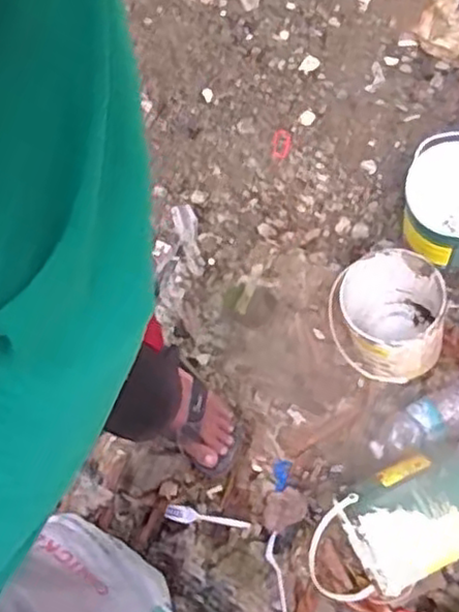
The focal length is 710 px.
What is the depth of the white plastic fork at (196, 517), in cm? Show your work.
Edge pixels: (165, 509), (249, 529)
Actual span ≈ 15.2 cm
Span in pixels = √((249 - 165)² + (529 - 509)²) = 86 px
Depth = focal length · actual span / span in pixels = 710 · 15.2 / 86 = 125.5 cm
